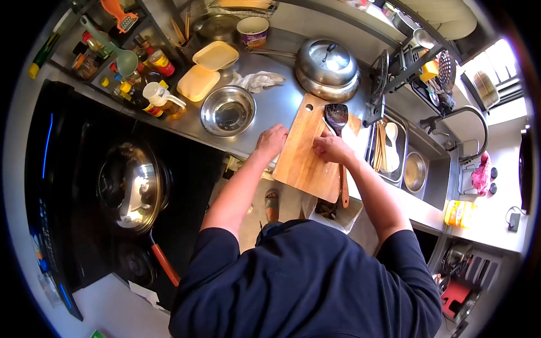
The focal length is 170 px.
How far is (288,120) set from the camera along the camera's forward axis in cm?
66.1

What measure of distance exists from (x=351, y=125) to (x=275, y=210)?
921mm

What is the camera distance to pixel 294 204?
50.65 inches

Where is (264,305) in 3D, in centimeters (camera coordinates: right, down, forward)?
(-0.4, 17.6, 17.5)

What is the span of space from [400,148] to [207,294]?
0.880 m

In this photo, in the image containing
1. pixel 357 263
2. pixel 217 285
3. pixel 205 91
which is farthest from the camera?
pixel 205 91

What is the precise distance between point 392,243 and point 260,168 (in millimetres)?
393

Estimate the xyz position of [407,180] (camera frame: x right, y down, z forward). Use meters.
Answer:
(0.843, 0.058, 0.795)

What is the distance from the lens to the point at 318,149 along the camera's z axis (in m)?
0.562

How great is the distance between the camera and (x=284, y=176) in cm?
58.8

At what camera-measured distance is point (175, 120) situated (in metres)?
0.655

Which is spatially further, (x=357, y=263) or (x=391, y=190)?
(x=391, y=190)

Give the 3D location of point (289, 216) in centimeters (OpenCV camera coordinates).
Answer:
(16.7, 34.1, 127.1)

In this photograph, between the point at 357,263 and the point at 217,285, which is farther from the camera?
the point at 357,263

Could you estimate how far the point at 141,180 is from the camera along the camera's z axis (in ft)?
1.423

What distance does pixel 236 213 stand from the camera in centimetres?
39.0

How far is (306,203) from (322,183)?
169 mm

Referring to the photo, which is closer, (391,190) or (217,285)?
(217,285)

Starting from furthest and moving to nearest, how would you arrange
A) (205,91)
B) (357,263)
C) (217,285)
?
1. (205,91)
2. (357,263)
3. (217,285)

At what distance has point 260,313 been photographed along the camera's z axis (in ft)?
0.540

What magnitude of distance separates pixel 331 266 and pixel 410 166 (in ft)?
3.123

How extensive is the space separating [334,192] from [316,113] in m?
0.297

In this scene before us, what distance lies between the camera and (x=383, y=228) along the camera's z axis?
0.317 m
